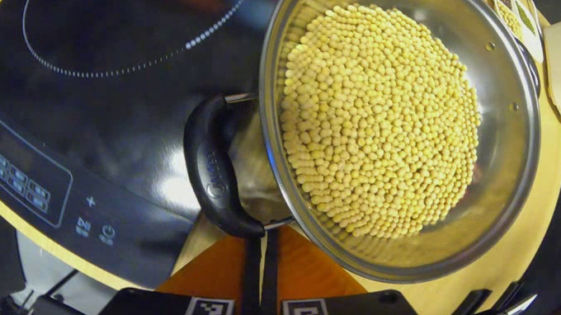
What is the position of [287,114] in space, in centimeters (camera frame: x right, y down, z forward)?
(0.4, -2.8, 14.9)

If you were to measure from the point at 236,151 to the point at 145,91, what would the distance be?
64 millimetres

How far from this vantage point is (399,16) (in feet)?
0.542

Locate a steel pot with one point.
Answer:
(483, 38)

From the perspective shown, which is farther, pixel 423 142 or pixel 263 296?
pixel 423 142

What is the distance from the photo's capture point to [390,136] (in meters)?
0.167

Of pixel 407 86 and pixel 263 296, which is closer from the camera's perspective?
pixel 263 296

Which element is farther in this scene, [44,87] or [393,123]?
[393,123]

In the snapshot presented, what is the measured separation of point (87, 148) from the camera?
11.3cm

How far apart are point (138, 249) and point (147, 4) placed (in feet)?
0.540

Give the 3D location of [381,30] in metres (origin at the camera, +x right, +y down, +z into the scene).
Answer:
(0.078, -0.104, 0.164)

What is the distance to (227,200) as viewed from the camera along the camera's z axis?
11.0cm

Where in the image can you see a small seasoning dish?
(512, 13)

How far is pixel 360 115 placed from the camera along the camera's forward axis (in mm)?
160

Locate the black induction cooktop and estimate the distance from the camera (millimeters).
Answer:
(124, 38), 116 millimeters

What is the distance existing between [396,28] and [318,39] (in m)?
0.072

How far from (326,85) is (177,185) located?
4.27 inches

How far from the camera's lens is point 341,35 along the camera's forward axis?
157mm

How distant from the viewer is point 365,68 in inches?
6.34

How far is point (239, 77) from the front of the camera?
0.134 meters
